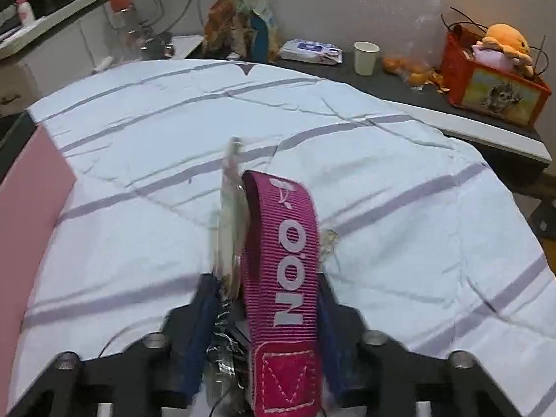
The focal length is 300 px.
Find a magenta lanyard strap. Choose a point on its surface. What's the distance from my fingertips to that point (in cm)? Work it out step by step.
Where the fingertips would meet: pixel (264, 291), depth ≈ 12.9 cm
Magenta lanyard strap: pixel (282, 242), depth ≈ 9.8 cm
Forward = object depth − fingertip depth = 9.8 − 12.9 = -3.1 cm
Right of the fingertips ≈ 0.6 cm
Down from the fingertips ≈ -2.5 cm
Straight-line distance = √(forward² + right² + down²) = √((-3.1)² + 0.6² + (-2.5)²) = 4.0 cm
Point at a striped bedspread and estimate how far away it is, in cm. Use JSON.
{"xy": [438, 260], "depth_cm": 11.7}
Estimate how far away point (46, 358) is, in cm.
10.1
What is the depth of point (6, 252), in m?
0.106
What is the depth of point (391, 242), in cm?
12.5
